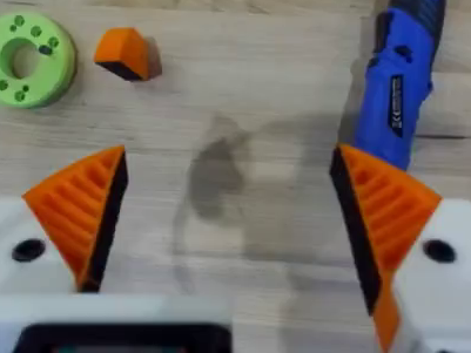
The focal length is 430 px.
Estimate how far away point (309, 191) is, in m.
0.390
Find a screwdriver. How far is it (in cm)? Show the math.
Location: (405, 66)
Edge pixels: (373, 51), (431, 66)
Apparent size = sqrt((431 - 373)^2 + (66 - 51)^2) = 60 px
Actual size ≈ 4.7 cm
Distance from the camera = focal length * actual size / apparent size = 430 * 4.7 / 60 = 33.7 cm
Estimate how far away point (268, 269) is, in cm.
39.0
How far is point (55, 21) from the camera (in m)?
0.409
